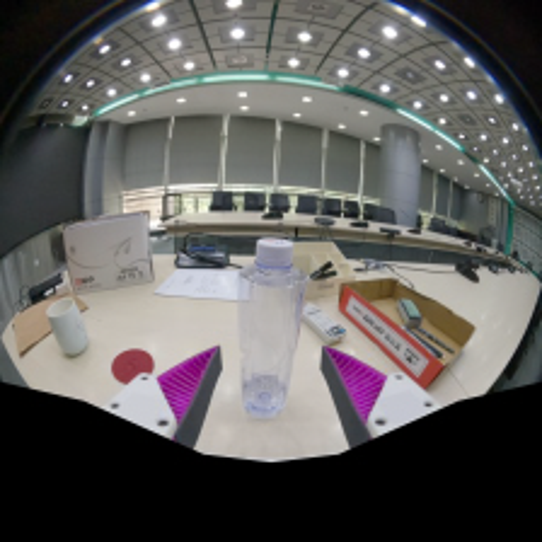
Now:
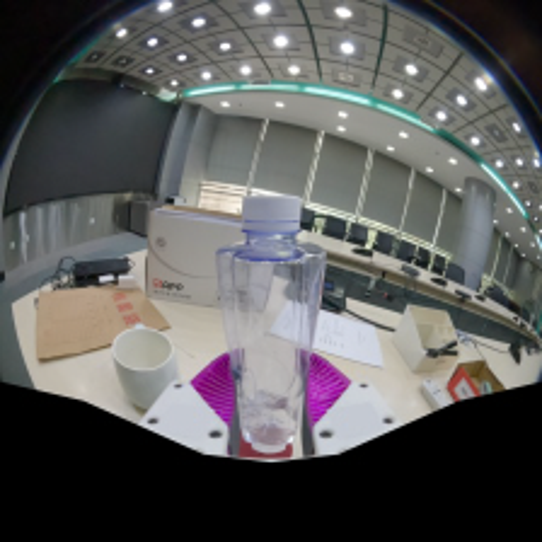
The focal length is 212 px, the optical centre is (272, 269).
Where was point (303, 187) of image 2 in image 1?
[217, 172]
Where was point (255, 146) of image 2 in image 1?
[165, 145]
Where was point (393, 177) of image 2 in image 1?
[305, 141]
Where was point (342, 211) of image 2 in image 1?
[259, 185]
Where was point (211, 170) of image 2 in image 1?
[128, 179]
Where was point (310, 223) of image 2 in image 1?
[230, 204]
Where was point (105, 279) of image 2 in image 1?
[48, 293]
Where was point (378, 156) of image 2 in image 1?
[287, 124]
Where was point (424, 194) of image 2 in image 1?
[341, 150]
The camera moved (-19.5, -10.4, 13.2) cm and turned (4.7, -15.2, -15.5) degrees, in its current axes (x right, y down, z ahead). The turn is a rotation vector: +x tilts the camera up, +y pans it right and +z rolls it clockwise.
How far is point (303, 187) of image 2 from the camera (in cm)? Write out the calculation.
Match in image 1: (217, 172)
Lens distortion: too large to triangulate
Estimated depth ≈ 482.5 cm
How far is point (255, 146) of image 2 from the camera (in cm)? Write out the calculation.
Match in image 1: (165, 145)
Lens distortion: too large to triangulate
Estimated depth ≈ 458.8 cm
